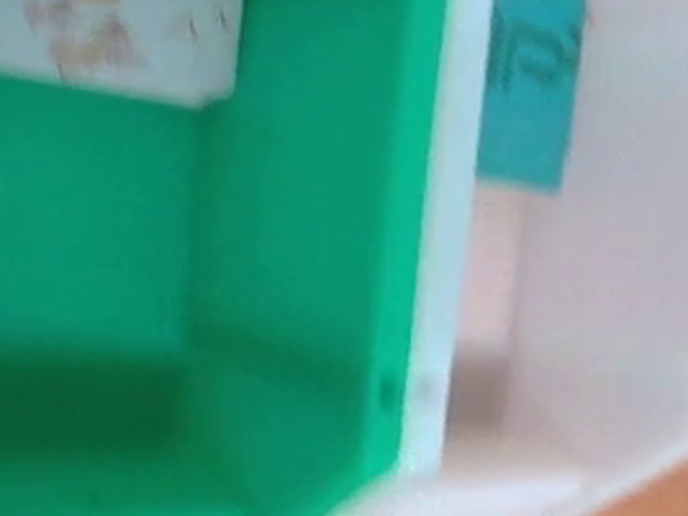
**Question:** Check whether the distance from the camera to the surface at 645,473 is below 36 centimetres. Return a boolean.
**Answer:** true

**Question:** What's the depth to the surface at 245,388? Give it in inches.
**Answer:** From the viewpoint of this photo, the surface at 245,388 is 9.3 inches away.

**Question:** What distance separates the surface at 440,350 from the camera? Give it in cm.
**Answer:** Along the camera's viewing axis, the surface at 440,350 is 20.9 centimetres out.

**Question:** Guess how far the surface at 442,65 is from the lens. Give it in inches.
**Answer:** The surface at 442,65 lies at roughly 8.0 inches from the camera.

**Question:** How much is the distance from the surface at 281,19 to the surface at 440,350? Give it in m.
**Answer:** The distance from the surface at 281,19 to the surface at 440,350 is 0.084 metres.

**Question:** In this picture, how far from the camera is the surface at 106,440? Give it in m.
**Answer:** The surface at 106,440 lies at roughly 0.249 metres from the camera.

